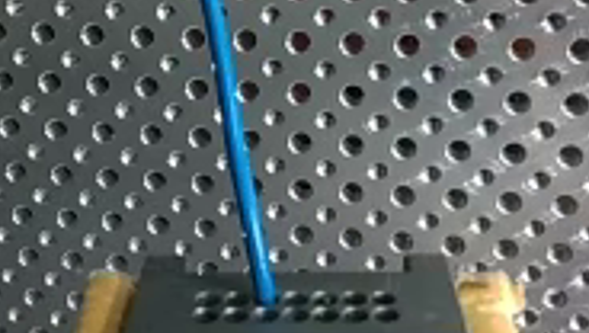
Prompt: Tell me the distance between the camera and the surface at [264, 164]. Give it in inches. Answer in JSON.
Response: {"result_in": 14.8}

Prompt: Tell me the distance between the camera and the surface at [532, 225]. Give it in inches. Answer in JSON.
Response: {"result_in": 14.6}

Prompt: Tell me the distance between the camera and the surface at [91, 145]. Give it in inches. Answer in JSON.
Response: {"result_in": 15.2}

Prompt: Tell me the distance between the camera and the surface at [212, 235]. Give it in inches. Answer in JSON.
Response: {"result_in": 15.5}

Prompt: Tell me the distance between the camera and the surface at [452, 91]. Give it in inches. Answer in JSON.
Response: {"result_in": 13.9}

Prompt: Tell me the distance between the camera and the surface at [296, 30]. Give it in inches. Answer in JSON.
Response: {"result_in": 13.9}

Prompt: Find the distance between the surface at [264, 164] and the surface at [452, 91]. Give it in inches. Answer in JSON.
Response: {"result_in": 3.1}

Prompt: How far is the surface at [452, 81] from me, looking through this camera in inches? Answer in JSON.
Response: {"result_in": 13.8}

